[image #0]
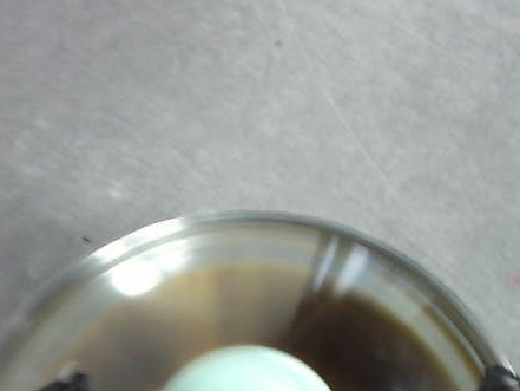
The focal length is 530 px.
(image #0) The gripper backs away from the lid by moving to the left.
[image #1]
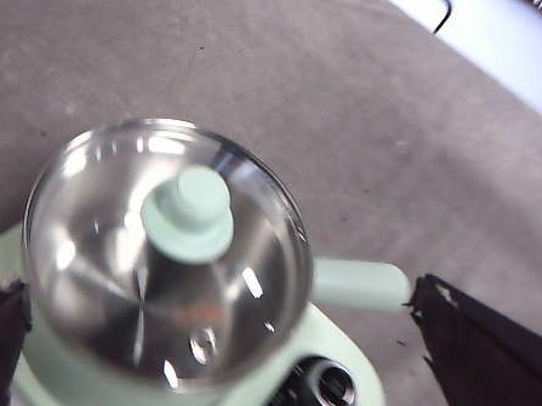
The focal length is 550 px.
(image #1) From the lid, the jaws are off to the right as seen in the photo.
